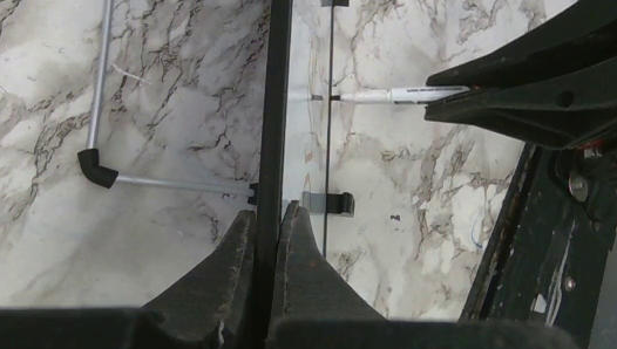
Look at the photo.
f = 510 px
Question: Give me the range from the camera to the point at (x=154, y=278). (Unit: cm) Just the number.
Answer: 28.5

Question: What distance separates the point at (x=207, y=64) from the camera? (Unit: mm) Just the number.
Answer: 324

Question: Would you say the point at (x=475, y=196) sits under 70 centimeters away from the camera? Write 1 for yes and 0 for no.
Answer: 1

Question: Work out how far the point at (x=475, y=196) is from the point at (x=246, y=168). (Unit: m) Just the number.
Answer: 0.213

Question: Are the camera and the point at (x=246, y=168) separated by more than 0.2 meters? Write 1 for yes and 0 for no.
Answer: 1

